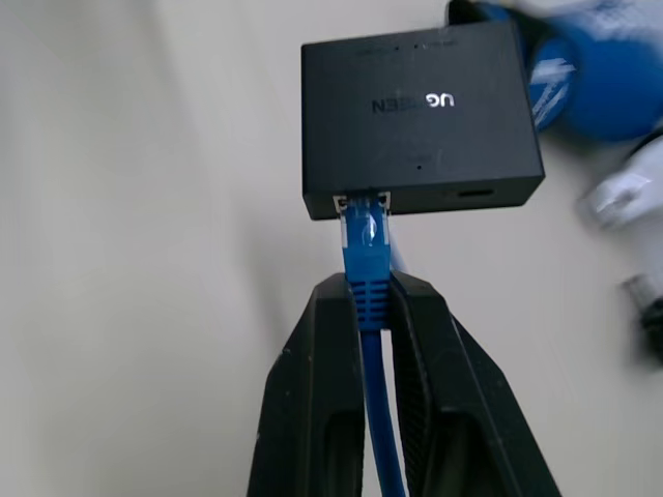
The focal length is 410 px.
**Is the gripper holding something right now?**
Yes, it's gripping a plug between its two fingers.

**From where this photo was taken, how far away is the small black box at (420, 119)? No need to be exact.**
Approximately 0.10 m.

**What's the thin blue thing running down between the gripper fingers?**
An Ethernet cable

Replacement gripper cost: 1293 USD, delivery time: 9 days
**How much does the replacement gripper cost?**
1293 USD

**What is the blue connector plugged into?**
It's plugged into a port on the black box.

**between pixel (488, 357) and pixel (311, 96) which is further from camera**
Pixel (311, 96).

